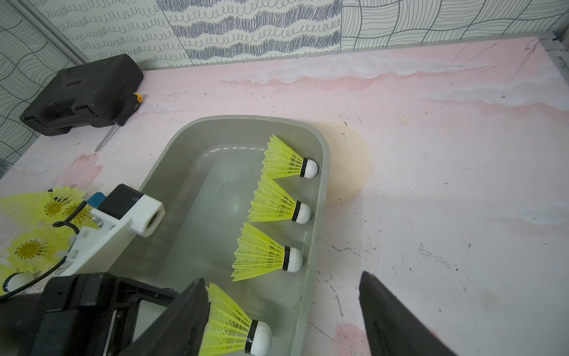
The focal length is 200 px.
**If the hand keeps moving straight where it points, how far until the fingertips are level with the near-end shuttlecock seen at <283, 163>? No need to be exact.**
Counting only the direction the gripper points, the near-end shuttlecock seen at <283, 163> is ahead of the jaw tips by 19 cm.

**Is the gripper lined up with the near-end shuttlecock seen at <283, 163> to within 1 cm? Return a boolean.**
False

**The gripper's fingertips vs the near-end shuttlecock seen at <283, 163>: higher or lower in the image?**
In the image, the gripper's fingertips appear lower than the near-end shuttlecock seen at <283, 163>.

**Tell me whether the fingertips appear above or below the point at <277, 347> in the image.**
In the image, the fingertips are above the point at <277, 347>.

